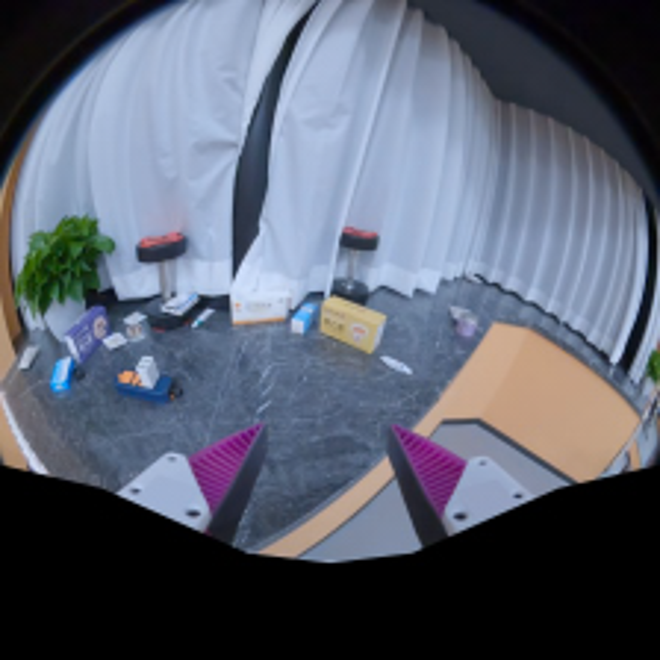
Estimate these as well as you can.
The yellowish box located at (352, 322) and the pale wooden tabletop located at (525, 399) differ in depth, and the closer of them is the yellowish box.
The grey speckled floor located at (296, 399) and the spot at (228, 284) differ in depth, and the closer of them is the grey speckled floor located at (296, 399).
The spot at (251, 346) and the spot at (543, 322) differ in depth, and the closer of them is the spot at (251, 346).
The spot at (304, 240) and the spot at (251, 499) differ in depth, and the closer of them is the spot at (251, 499).
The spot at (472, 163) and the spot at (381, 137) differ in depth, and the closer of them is the spot at (381, 137).
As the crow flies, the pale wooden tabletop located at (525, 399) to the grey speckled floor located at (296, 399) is 1491 mm.
